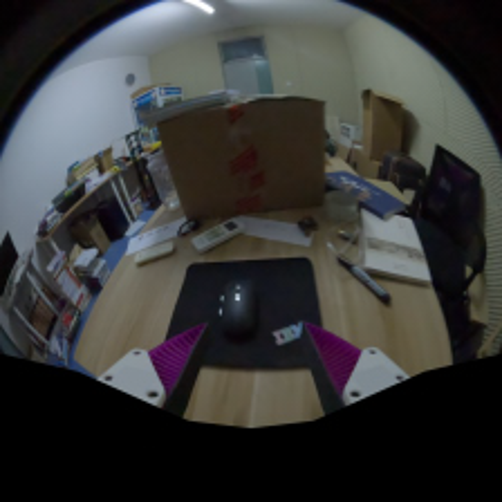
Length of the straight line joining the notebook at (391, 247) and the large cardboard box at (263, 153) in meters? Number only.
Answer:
0.370
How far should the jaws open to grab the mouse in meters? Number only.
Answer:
0.055
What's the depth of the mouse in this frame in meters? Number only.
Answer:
0.294
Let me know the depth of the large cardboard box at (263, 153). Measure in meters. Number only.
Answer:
0.431
